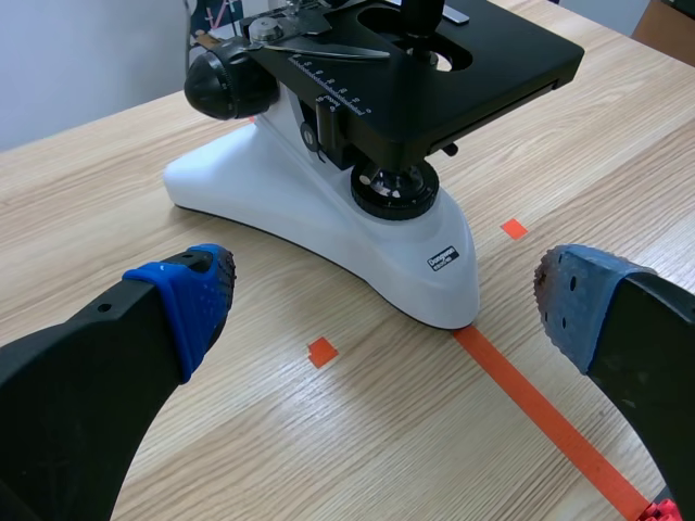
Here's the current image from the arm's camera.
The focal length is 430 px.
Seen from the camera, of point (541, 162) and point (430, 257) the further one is point (541, 162).
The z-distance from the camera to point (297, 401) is 298 millimetres.
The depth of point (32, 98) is 1016 millimetres.
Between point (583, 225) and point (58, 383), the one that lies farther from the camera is point (583, 225).
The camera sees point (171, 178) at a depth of 376 millimetres.
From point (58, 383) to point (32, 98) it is 1267 millimetres.
